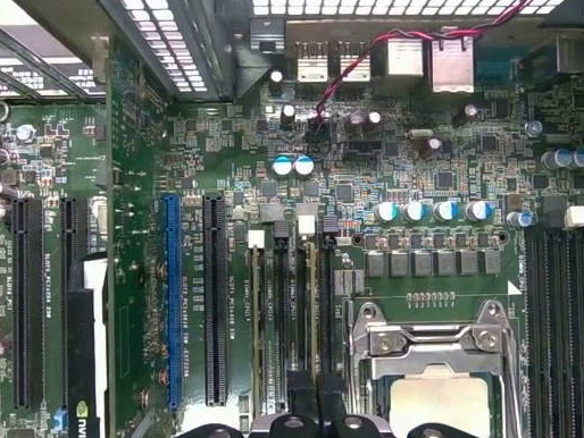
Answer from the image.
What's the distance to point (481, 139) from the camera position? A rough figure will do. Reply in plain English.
As far as I can tell, point (481, 139) is 21 cm from the camera.
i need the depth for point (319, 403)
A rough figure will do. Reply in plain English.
Along the camera's viewing axis, point (319, 403) is 12 cm out.
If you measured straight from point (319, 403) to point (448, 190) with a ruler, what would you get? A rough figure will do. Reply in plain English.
The distance of point (319, 403) from point (448, 190) is about 12 cm.
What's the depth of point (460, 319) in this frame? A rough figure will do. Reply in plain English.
Measured from the camera, point (460, 319) is 20 cm away.
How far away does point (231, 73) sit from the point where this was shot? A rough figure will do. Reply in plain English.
In camera coordinates, point (231, 73) has a depth of 19 cm.
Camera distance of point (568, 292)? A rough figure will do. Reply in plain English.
The estimated depth of point (568, 292) from the camera is 20 cm.
